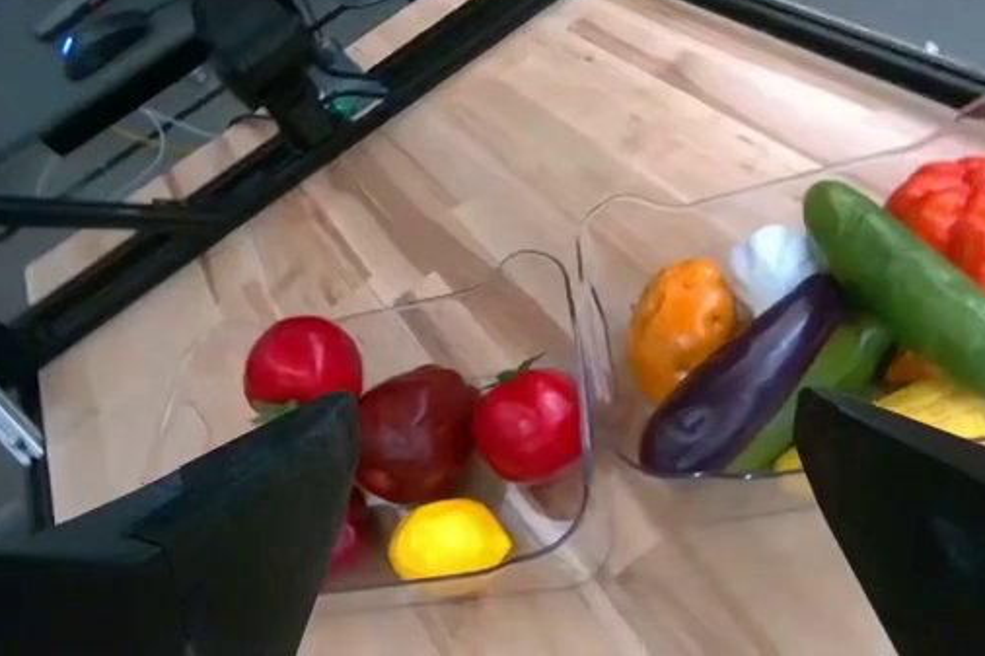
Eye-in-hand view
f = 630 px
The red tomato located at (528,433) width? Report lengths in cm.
5.9
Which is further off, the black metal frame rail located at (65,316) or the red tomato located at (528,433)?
black metal frame rail
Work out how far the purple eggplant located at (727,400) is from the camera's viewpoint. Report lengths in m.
0.302
